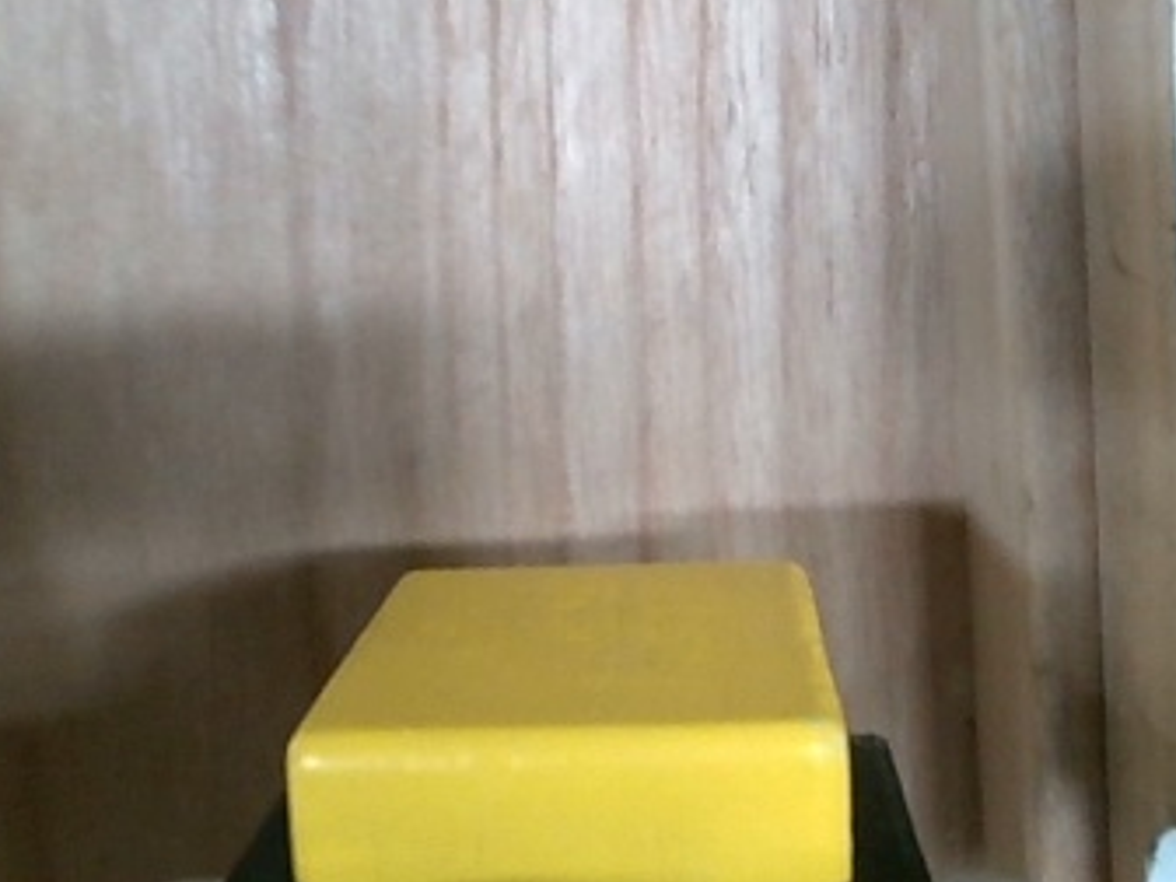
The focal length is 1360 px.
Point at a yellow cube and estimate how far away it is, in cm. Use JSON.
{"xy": [575, 775], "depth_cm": 11.7}
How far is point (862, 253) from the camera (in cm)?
18.9
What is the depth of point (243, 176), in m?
0.19
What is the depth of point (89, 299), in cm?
19.1
